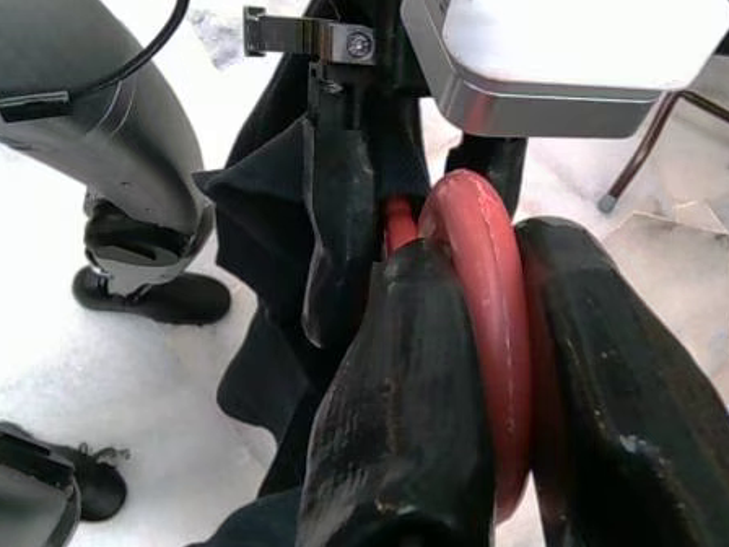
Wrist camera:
- Depth estimate for pixel column 362, row 262, please. (in cm)
- 17.3cm
- distance pixel column 153, row 100 and pixel column 661, row 201
(in cm)
- 89.7cm
- Out of pixel column 388, row 93 and pixel column 627, row 56, which is closer in?
- pixel column 627, row 56
- Depth of pixel column 15, row 515 from the viewer? (in cm)
- 41.3cm
- Where along the depth axis is pixel column 420, row 5, counting from the camera? (in cm)
- 11.7cm
- Of pixel column 153, row 100 and pixel column 661, row 201, which lies nearer to the camera?
- pixel column 153, row 100
- Kindly provide the distance between pixel column 627, row 56 and pixel column 15, row 515. (in cm)
- 44.0cm
